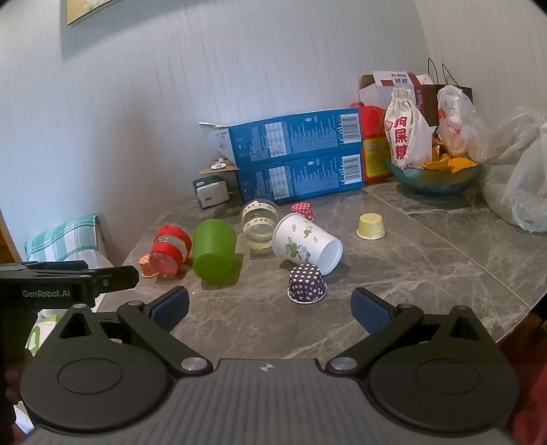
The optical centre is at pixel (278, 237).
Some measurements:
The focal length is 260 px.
Question: What would the coordinates of the tipped paper cup be in the camera's reference frame (x right, y down, z forward), in cm?
Answer: (4.4, 1.4, 32.2)

